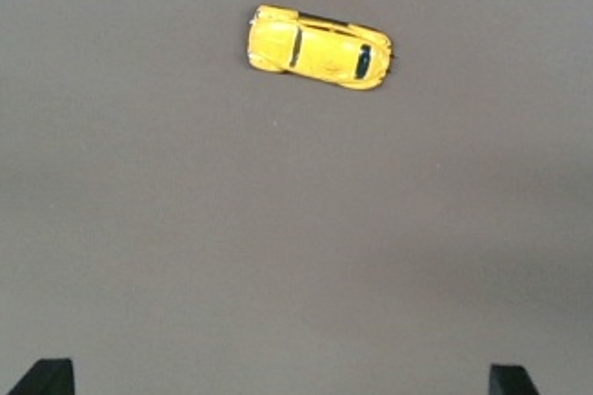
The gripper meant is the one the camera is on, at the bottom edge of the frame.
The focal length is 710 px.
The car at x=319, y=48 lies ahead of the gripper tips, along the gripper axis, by 0.35 m.
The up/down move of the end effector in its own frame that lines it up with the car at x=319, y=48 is 0.07 m up.
